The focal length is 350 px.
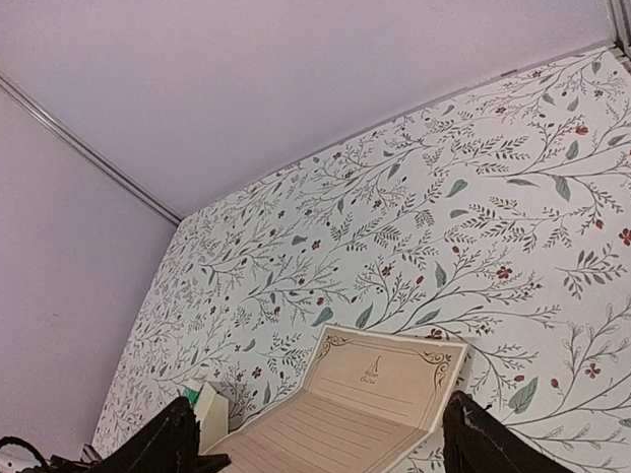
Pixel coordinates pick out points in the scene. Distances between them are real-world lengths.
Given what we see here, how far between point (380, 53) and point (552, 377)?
0.497 metres

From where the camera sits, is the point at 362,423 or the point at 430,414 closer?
the point at 430,414

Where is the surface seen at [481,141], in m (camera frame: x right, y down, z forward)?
(0.215, -0.123, 0.404)

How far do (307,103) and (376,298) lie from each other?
398 mm

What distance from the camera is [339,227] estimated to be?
0.492 metres

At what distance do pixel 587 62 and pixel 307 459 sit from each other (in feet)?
1.909

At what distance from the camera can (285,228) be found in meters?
0.587

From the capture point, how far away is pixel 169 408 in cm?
9.1

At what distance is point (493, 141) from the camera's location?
388 mm

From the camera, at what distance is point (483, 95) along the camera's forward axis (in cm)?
44.7

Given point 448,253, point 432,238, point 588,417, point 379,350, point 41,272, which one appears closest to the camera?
point 588,417

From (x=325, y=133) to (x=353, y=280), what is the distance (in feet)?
1.140

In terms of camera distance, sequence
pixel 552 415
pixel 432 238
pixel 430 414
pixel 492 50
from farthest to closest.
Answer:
pixel 492 50 > pixel 432 238 > pixel 430 414 > pixel 552 415

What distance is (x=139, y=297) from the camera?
908 mm

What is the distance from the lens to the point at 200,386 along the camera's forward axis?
0.481 metres

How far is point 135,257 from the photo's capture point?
0.924 m

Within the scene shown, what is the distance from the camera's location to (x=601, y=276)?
0.225 metres

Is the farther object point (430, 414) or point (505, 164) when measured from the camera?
point (505, 164)

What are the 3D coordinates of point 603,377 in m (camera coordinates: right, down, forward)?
(0.218, 0.106, 0.184)

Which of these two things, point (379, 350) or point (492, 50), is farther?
point (492, 50)

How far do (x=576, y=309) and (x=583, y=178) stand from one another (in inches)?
5.62

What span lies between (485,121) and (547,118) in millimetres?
90

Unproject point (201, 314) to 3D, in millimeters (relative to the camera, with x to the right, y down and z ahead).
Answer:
(-212, 145, 612)
